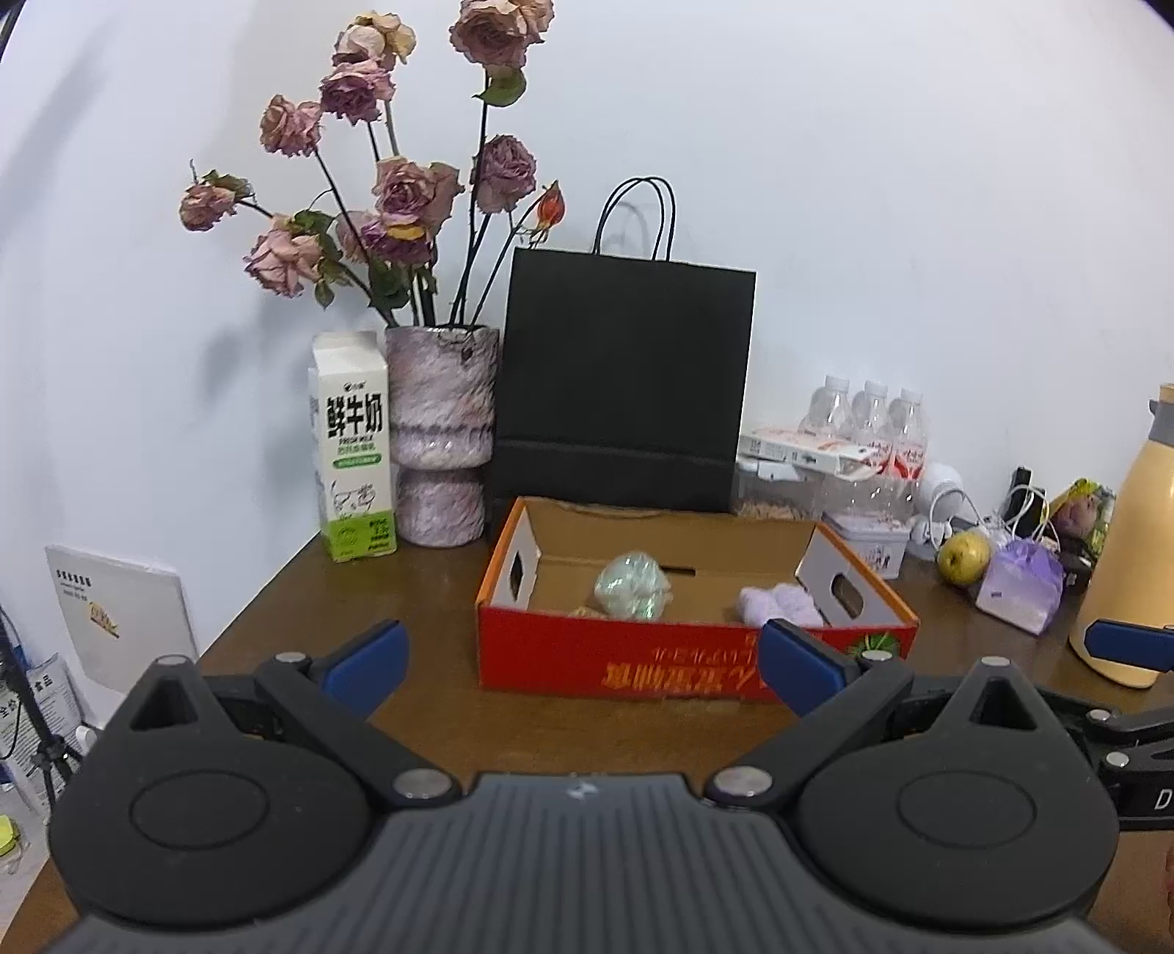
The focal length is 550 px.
Input: Compute the norm of the vector from the black paper bag at pixel column 624, row 382 to the red cardboard box at pixel column 690, row 657. Measure in centimeters.
Output: 29.6 cm
Input: Ignore everything else; how wide is the black paper bag in centimeters?
Output: 25.3 cm
Input: Please tell me whether the red cardboard box or the milk carton is farther from the camera.
Output: the milk carton
